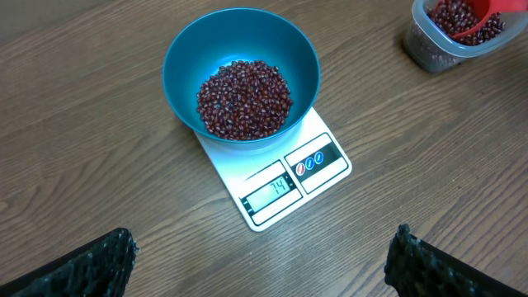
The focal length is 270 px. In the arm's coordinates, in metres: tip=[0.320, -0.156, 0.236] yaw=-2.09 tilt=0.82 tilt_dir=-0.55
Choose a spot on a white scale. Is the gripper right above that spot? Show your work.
White scale: at (277, 172)
Spot straight below the gripper: (255, 248)
Gap right in the image ≈ 0.025 m
Gap up in the image ≈ 0.090 m
Image right, in the arm's axes = (cos(yaw), sin(yaw)) = (cos(-2.09), sin(-2.09)) = (-0.496, -0.868)
Image up, in the arm's axes = (-sin(yaw), cos(yaw)) = (0.868, -0.496)
Move = gap right × image right + gap up × image up = 0.025 × (-0.496, -0.868) + 0.090 × (0.868, -0.496) = (0.066, -0.066) m
Goal = tip + move = (0.320, -0.156) + (0.066, -0.066) = (0.386, -0.222) m
Length of the move = √(0.066² + (-0.066)²) = 0.093 m
Lined up (within 0.02 m)? 0.093 ≥ 0.02, so no
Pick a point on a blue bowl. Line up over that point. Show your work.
Blue bowl: at (242, 33)
Spot straight below the gripper: (255, 248)
Gap right in the image ≈ -0.023 m
Gap up in the image ≈ 0.250 m
Image right, in the arm's axes = (cos(yaw), sin(yaw)) = (cos(-2.09), sin(-2.09)) = (-0.496, -0.868)
Image up, in the arm's axes = (-sin(yaw), cos(yaw)) = (0.868, -0.496)
Move = gap right × image right + gap up × image up = -0.023 × (-0.496, -0.868) + 0.250 × (0.868, -0.496) = (0.228, -0.104) m
Goal = tip + move = (0.320, -0.156) + (0.228, -0.104) = (0.548, -0.260) m
Length of the move = √(0.228² + (-0.104)²) = 0.251 m
Already lined up (within 0.02 m)? 0.251 ≥ 0.02, so no
